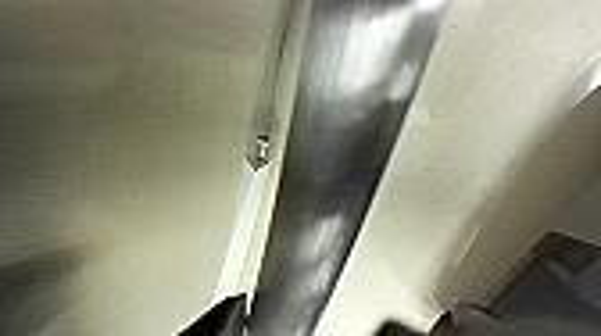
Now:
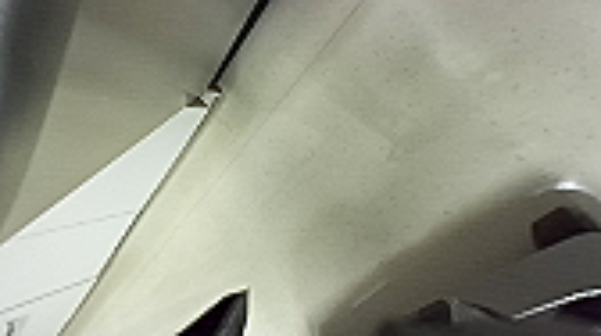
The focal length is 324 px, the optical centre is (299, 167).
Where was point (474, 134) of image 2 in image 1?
[501, 63]
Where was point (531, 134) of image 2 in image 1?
[558, 39]
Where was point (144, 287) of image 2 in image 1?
hidden
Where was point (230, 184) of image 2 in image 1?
hidden
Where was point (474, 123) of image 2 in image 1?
[497, 53]
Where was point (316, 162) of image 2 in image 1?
hidden
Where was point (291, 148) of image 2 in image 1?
hidden
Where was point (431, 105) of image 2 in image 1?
[448, 54]
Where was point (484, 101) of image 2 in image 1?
[499, 29]
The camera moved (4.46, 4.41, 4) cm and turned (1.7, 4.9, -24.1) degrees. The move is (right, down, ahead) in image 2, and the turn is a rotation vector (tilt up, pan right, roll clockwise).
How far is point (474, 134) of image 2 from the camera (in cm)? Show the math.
Match in image 1: (501, 63)
Lens distortion: small
With the camera's turn undone = (501, 63) rotated by (-1.7, -4.9, 24.1) degrees = (485, 159)
Parallax in y = 159 - 134 = 25 px
Pixels from centre = 159 - 167 = -8 px
Depth = (focal length * move down - pixels from centre * move ahead) / parallax = (324 * 4.41 - (-8) * 4) / 25 = (1428.84 - (-32)) / 25 = 1460.84 / 25 = 58.4 cm
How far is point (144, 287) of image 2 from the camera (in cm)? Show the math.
Match in image 1: hidden, so can't triangulate
Estimated depth ≈ 127.2 cm
